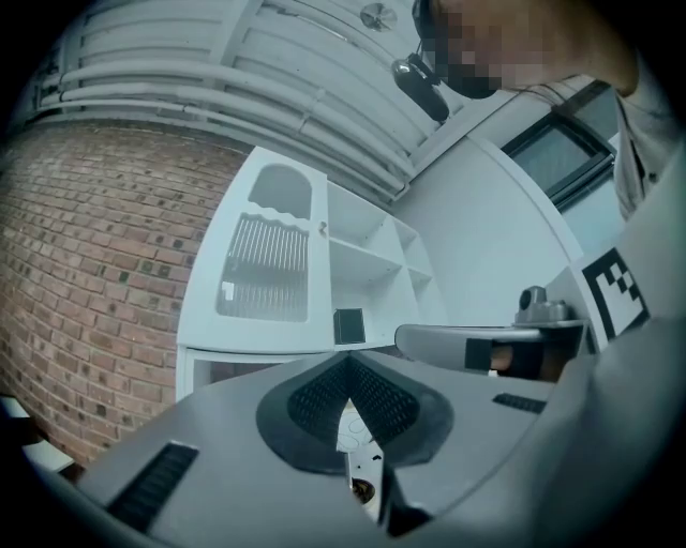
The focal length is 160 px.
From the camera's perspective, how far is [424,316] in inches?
31.85

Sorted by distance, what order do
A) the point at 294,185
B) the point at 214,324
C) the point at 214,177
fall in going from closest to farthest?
the point at 214,324
the point at 294,185
the point at 214,177

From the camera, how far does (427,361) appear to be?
94mm

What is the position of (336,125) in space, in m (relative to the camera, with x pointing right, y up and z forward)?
(-0.062, 0.969, 0.853)

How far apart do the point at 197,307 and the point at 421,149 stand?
1902 mm

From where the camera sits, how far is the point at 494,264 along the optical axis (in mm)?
796

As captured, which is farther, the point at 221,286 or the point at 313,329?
the point at 313,329

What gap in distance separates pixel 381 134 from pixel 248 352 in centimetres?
177.4

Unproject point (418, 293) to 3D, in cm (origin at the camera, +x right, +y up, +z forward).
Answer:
(41.4, -12.4, 86.7)

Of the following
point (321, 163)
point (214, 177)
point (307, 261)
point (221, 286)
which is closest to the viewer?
point (221, 286)

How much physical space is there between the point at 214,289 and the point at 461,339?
0.345 metres

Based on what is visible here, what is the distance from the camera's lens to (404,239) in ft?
3.178

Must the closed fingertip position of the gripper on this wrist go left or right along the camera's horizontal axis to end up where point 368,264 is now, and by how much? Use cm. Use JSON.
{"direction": "right", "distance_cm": 8.4}

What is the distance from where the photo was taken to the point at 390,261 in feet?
2.119

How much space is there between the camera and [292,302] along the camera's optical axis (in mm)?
336

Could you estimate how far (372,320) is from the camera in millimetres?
762

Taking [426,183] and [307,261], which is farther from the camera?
[426,183]

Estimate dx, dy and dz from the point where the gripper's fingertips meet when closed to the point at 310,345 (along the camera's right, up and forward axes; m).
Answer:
(-0.080, -0.097, 0.201)

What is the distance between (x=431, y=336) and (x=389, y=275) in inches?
26.01

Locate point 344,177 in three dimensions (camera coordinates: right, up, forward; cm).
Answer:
(-0.8, 82.4, 128.5)

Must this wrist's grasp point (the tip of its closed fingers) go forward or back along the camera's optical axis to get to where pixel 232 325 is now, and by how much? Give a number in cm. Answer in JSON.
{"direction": "forward", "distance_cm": 13.3}

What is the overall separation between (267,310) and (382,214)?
72.7cm

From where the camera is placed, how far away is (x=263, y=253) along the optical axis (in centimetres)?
34.2

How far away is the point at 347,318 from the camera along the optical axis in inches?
20.14

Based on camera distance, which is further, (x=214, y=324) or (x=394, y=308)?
(x=394, y=308)

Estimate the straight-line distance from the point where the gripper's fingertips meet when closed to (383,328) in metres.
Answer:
0.651

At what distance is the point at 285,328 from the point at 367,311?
20.80 inches
